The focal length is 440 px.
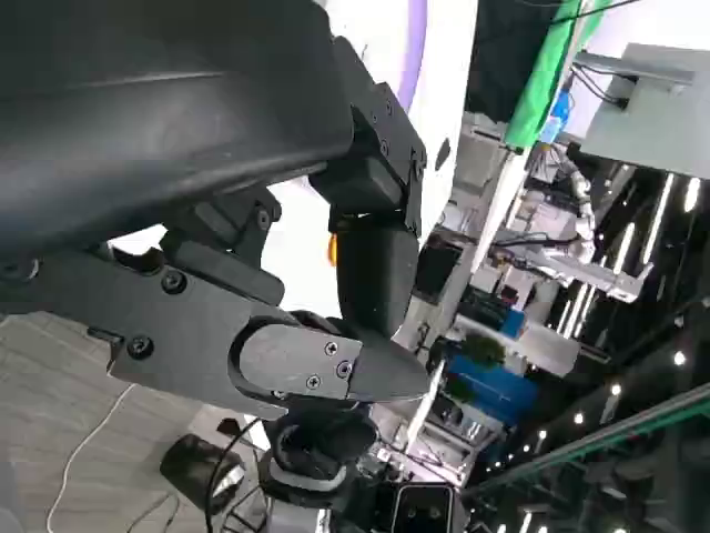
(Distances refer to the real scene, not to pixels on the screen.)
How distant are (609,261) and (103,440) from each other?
15.923 ft

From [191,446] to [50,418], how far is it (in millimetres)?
714

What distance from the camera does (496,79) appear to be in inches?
37.14

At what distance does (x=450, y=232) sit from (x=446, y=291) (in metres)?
0.399

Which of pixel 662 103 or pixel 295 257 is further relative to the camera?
pixel 662 103

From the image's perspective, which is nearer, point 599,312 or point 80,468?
point 80,468

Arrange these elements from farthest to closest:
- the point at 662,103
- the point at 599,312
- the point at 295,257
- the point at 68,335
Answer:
the point at 599,312 → the point at 662,103 → the point at 68,335 → the point at 295,257

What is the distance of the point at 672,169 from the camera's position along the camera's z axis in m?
1.235

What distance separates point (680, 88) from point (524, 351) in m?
4.005

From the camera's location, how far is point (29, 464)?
118.0 centimetres

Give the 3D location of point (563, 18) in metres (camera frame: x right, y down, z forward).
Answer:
(0.370, -0.460, 0.792)

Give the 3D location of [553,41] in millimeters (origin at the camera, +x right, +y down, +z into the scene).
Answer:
(368, -436, 828)

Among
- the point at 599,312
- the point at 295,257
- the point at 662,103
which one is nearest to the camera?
the point at 295,257

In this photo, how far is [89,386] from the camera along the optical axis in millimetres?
1266

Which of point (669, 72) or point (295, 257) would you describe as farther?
point (669, 72)

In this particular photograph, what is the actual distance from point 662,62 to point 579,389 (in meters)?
4.172

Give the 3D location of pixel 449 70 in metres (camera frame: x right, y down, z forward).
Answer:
(0.118, -0.263, 0.576)

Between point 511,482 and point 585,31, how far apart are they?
4.925 m

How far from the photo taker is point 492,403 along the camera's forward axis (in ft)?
16.605

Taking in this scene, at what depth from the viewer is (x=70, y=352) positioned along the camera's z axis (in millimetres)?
1163

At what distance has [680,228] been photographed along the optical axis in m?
4.021

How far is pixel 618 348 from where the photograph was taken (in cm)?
458.7

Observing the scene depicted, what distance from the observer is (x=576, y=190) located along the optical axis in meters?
2.161
